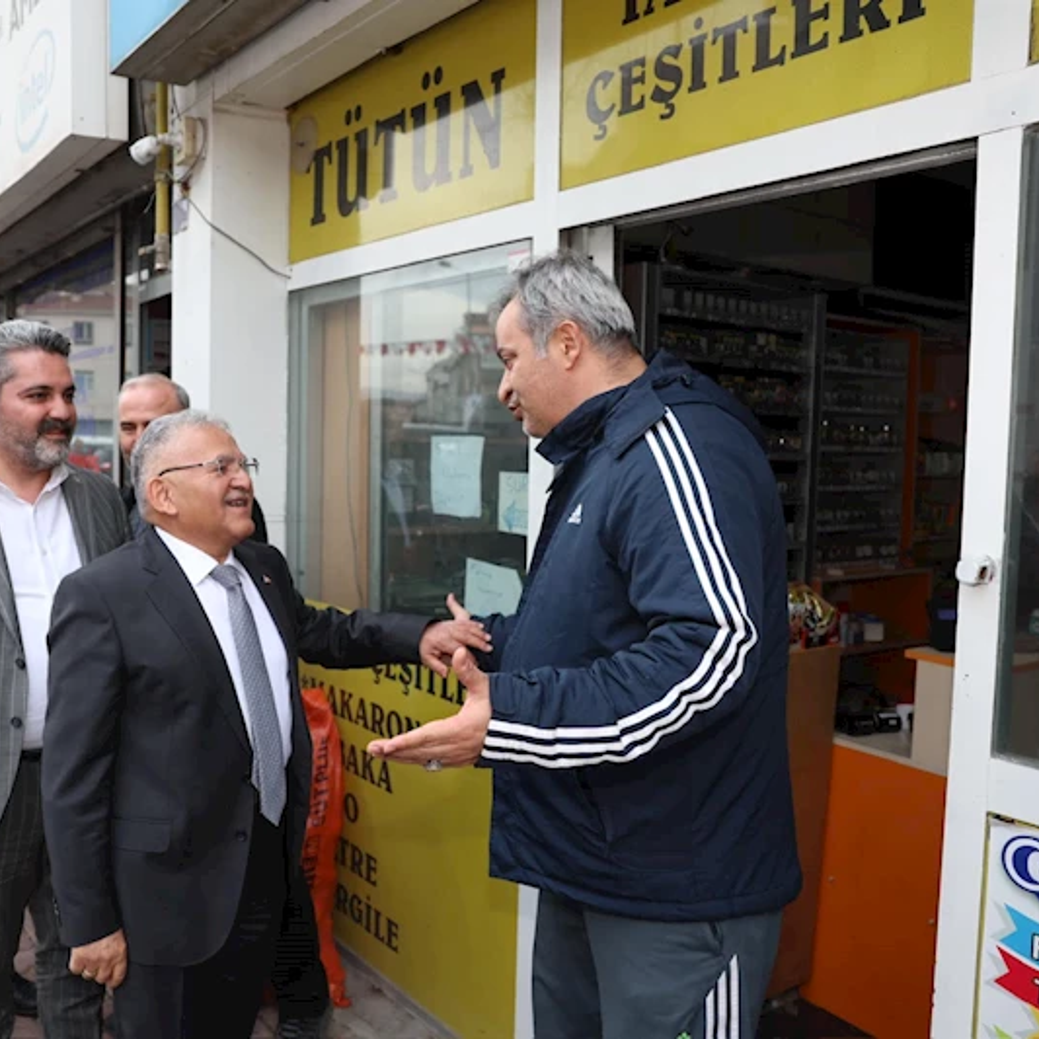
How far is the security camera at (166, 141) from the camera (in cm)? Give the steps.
Edges: (129, 146), (204, 142)
True size ≈ 31.8 cm
Apparent size = √((204 - 129)² + (146 - 142)²) = 75 px
Focal length ≈ 1060 px
Depth = focal length · true size / apparent size = 1060 · 31.8 / 75 = 449.4 cm
